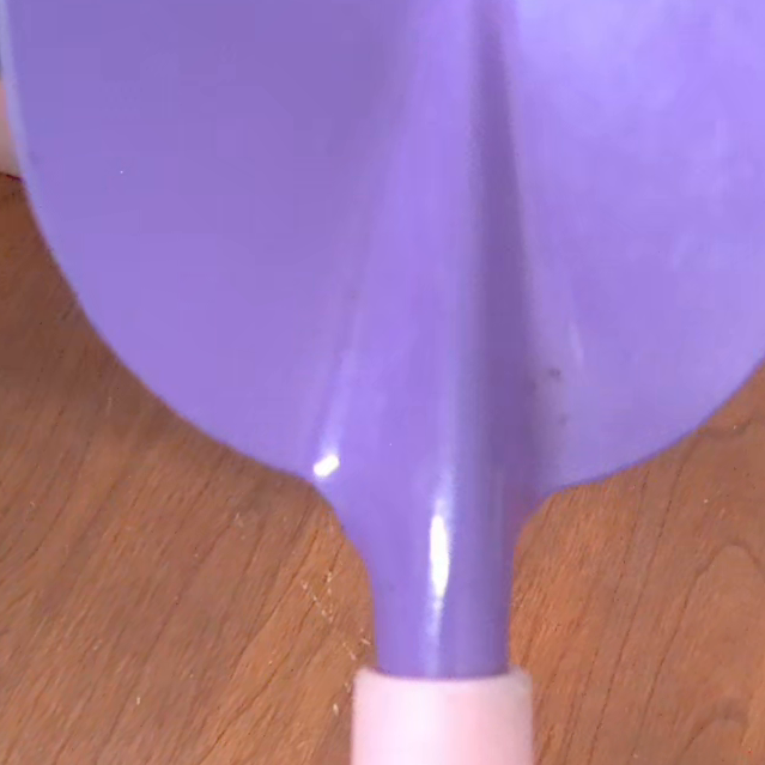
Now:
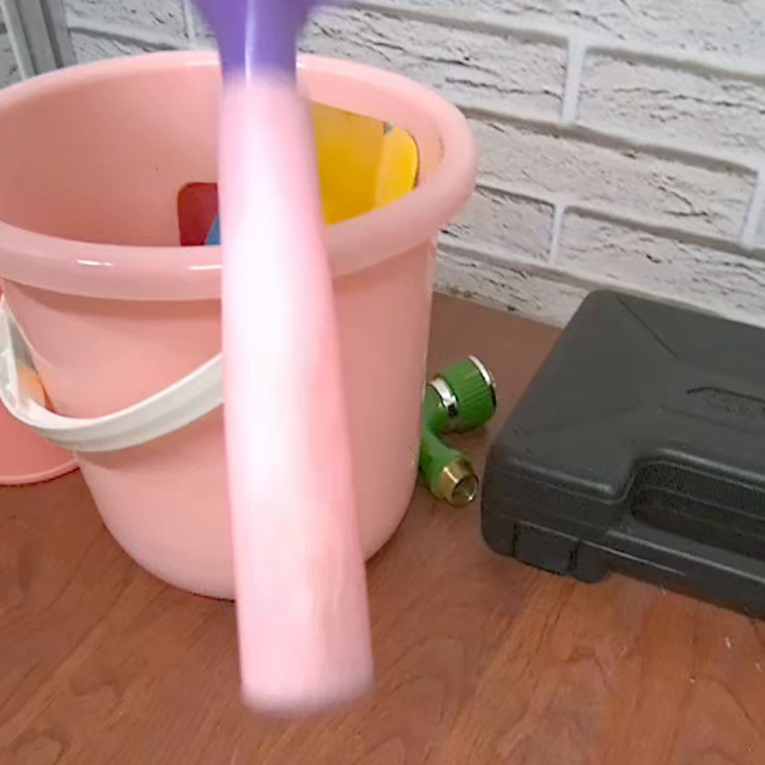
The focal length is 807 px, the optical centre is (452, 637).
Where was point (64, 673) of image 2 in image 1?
out of view
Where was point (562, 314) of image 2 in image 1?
out of view
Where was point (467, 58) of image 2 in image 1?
out of view
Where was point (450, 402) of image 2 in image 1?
out of view
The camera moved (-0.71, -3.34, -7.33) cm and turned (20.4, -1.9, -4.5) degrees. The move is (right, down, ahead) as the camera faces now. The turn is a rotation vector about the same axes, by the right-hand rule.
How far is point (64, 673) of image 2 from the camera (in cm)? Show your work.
In image 1: out of view, so can't triangulate
Depth by eye ≈ 39.0 cm
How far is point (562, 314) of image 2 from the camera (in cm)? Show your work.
In image 1: out of view, so can't triangulate
Depth by eye ≈ 62.8 cm
